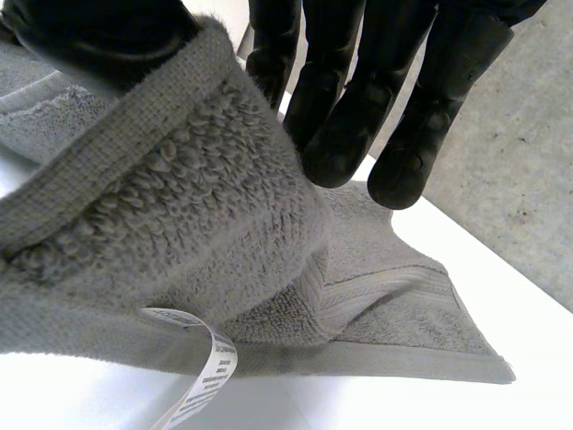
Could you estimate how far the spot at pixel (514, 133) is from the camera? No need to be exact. 58 cm
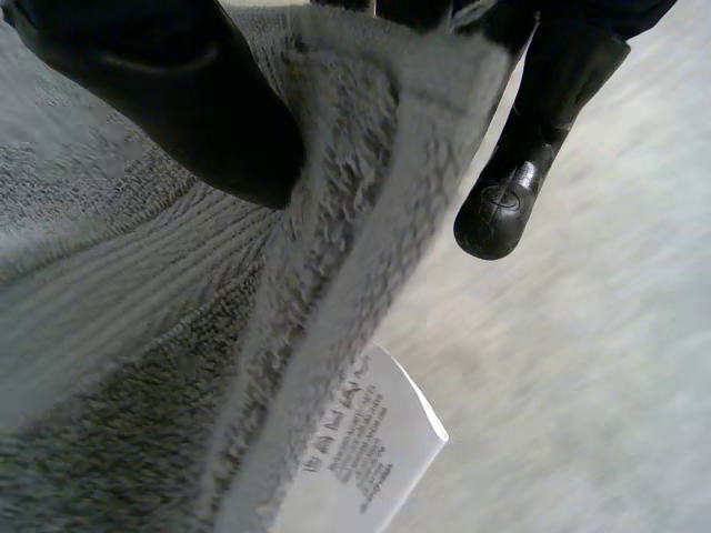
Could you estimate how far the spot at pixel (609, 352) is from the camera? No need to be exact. 53 cm
